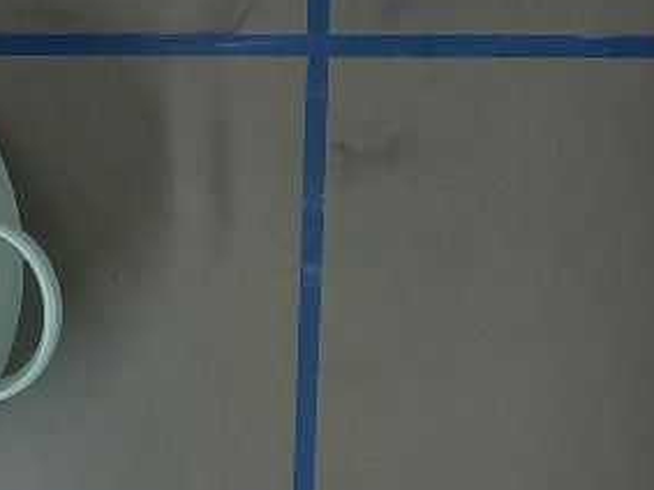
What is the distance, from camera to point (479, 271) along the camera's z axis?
50.5 centimetres

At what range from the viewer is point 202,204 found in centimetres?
49.1

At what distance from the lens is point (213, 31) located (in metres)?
0.477

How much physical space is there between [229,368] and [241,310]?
1.13 inches

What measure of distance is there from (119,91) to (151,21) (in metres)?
0.035

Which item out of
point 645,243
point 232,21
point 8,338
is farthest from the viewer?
point 645,243

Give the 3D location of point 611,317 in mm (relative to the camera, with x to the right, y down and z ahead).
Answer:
(130, 34, 513)

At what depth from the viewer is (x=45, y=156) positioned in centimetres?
48.2

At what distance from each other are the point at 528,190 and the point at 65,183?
0.212m

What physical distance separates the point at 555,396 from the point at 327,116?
0.171m

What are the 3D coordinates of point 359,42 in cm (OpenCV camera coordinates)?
(1.4, -9.1, 48.2)

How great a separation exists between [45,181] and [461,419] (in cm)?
22.6

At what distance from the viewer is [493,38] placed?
0.485 m

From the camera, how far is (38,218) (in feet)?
1.596

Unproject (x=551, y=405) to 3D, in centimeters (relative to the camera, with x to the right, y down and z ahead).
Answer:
(10.4, 7.5, 51.9)

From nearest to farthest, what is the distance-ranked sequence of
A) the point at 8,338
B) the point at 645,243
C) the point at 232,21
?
the point at 8,338, the point at 232,21, the point at 645,243

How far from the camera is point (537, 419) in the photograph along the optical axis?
0.520 meters

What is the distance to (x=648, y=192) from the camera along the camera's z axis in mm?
503

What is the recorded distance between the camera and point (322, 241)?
49.7 centimetres

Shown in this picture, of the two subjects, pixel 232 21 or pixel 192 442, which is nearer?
pixel 232 21

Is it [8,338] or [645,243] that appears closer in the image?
[8,338]

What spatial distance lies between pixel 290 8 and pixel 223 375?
17.4 cm

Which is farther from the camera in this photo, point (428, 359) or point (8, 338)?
point (428, 359)
